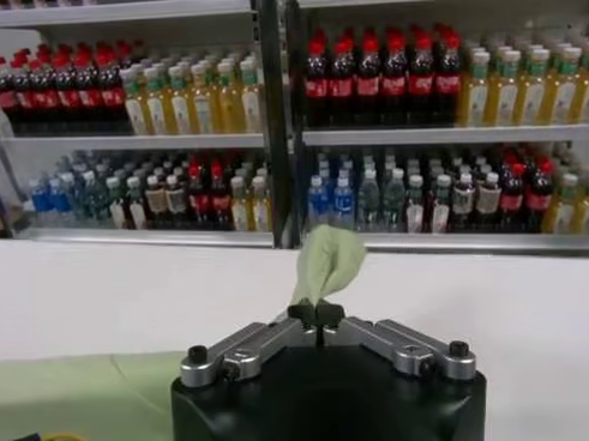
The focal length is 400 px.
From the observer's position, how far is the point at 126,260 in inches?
19.86

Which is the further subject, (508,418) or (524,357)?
(524,357)

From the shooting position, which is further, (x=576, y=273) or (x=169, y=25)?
(x=169, y=25)

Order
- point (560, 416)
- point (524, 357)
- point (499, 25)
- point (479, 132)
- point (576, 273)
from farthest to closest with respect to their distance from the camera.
point (499, 25)
point (479, 132)
point (576, 273)
point (524, 357)
point (560, 416)

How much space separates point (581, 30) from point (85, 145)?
1.59 m

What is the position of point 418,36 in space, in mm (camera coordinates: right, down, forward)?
(334, -497, 1066)

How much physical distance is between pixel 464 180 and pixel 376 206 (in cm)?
26.5

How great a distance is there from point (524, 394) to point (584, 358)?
2.88 inches

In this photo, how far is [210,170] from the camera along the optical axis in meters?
1.31

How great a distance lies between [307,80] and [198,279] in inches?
31.04

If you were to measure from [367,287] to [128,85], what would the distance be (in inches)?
41.56

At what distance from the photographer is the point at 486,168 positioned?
1172mm

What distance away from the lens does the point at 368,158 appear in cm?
126.2

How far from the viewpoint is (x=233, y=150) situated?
142.1 centimetres

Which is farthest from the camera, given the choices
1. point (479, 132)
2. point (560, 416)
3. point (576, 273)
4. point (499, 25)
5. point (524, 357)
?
point (499, 25)

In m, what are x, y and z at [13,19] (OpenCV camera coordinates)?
(-0.781, -0.559, 1.129)

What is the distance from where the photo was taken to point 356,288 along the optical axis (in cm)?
42.7

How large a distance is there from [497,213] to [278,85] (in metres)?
0.74

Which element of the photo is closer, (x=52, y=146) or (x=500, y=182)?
(x=500, y=182)

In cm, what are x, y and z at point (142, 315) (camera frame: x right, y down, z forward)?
(-15.8, 9.9, 41.4)

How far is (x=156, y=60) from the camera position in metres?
1.28

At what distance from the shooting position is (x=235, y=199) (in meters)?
1.28

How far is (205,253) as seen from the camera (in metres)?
0.51
